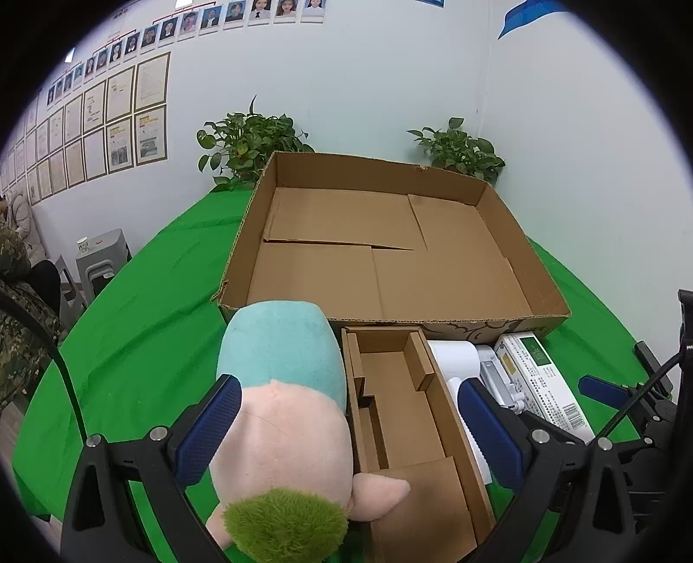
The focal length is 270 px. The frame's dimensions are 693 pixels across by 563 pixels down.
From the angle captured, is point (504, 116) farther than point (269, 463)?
Yes

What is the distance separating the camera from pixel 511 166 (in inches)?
36.00

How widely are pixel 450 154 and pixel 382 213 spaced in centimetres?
82.6

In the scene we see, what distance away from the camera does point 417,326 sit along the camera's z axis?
0.229m

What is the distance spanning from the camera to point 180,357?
23.5cm

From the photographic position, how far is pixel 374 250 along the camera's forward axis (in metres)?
0.362

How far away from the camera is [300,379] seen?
0.445ft

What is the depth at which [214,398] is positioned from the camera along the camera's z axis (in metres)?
0.084

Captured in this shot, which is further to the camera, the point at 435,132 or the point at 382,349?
the point at 435,132

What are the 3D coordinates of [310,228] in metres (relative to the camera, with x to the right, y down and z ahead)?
(-0.055, -0.102, 0.373)

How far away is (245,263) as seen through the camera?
0.916 ft

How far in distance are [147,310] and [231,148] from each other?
2.758 feet

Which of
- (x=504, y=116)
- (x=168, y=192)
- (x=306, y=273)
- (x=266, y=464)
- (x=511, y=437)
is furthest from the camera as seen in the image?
(x=168, y=192)

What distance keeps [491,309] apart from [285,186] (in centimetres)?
39.7

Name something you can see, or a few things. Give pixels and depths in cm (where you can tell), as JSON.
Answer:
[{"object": "small cardboard insert box", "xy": [408, 416], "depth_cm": 19.4}, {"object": "green cloth", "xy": [143, 329], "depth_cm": 25.4}, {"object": "plush toy", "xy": [281, 416]}]

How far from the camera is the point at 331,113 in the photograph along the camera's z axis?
1.016 metres

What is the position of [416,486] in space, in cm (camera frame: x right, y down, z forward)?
(4.3, 11.9, 13.4)

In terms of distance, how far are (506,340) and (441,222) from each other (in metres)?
0.247
